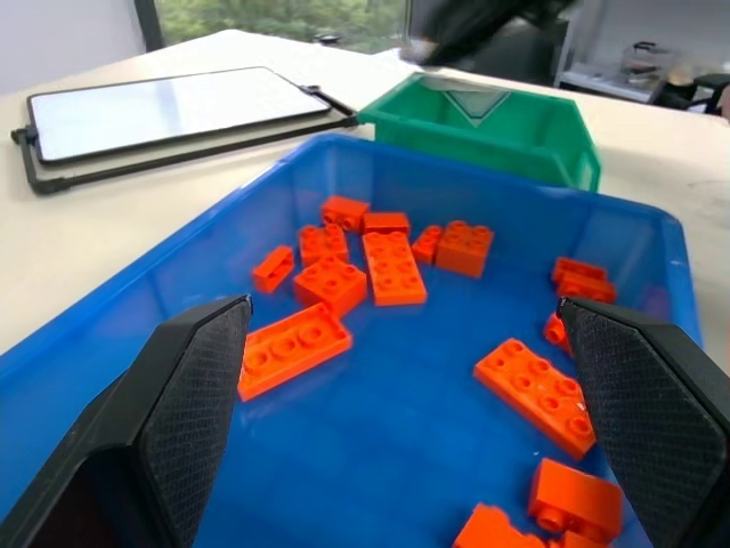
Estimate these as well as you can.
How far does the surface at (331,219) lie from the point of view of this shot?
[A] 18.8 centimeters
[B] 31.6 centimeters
B
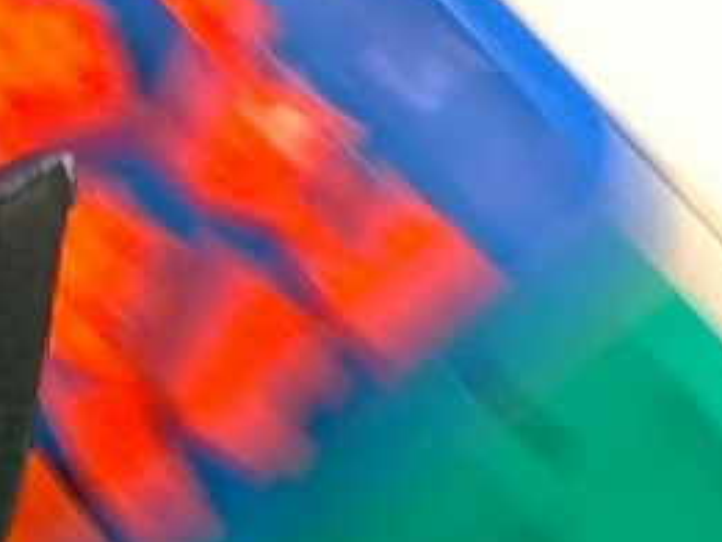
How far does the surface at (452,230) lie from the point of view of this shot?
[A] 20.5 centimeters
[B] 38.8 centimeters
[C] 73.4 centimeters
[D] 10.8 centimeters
A
